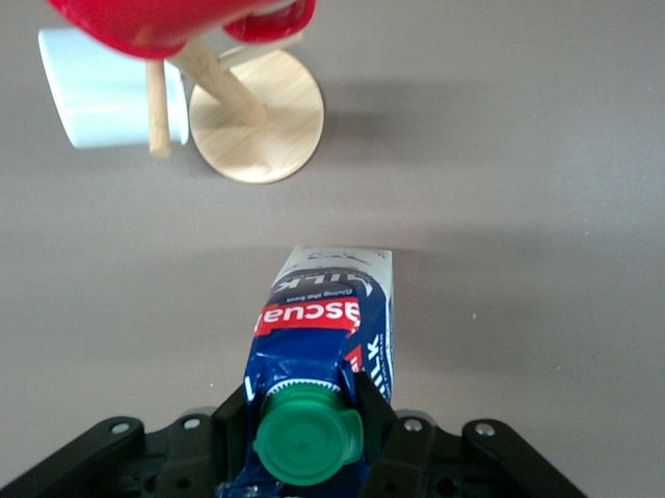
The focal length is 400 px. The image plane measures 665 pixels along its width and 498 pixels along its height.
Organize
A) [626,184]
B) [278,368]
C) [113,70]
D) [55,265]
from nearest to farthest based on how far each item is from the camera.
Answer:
[278,368] → [113,70] → [626,184] → [55,265]

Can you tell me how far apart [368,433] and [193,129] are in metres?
0.343

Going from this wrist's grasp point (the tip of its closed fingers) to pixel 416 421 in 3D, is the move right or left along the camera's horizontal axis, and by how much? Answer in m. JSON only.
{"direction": "right", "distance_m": 0.033}

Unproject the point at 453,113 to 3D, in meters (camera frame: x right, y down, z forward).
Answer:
(0.110, -0.130, 0.373)

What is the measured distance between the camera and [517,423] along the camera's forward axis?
0.407 metres

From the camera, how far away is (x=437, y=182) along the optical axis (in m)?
0.382

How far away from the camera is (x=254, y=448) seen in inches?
5.22

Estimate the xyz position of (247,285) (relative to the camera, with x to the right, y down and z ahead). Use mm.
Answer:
(-88, 32, 402)

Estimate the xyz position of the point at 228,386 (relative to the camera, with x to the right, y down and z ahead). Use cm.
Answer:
(-11.2, 13.8, 41.7)

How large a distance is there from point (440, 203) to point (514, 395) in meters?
0.208

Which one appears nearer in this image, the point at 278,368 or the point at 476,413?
the point at 278,368

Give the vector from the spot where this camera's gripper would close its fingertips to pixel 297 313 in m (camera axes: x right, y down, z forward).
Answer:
(-0.004, -0.039, -0.010)

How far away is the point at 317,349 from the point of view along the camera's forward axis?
137mm

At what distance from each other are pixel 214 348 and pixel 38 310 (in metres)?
0.189

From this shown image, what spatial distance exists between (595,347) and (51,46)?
490mm

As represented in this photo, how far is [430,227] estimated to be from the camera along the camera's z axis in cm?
38.7

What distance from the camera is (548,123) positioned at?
37.0 centimetres

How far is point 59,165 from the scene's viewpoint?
39.7cm

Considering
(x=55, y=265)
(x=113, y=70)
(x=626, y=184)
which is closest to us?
(x=113, y=70)

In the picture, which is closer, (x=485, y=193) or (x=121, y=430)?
(x=121, y=430)

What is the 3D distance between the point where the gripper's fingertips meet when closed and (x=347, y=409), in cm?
3.8

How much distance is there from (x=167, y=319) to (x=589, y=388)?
1.415 feet

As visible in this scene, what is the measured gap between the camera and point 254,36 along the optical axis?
0.158 metres

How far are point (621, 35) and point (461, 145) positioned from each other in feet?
0.552

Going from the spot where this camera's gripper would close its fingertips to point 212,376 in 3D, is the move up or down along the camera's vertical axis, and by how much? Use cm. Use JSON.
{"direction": "down", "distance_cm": 6.5}

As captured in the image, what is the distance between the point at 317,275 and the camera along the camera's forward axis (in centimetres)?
19.0

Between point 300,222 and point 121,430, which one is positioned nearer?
point 121,430
